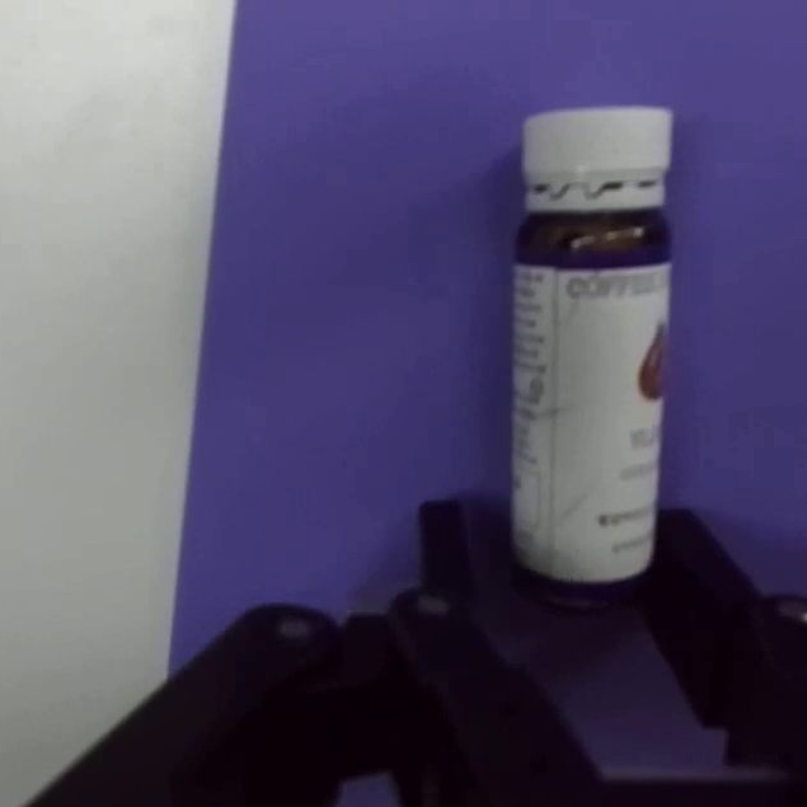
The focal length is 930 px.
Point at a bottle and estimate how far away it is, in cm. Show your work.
Location: (594, 237)
Endpoints: (586, 608), (594, 108)
Size in pixels = sqrt((594 - 586)**2 + (608 - 108)**2) = 500 px
True size ~ 7.8 cm
Depth = focal length * true size / size in pixels = 930 * 7.8 / 500 = 14.5 cm
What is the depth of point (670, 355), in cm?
16.6
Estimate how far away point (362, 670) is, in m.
0.12
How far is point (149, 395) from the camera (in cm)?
18.0
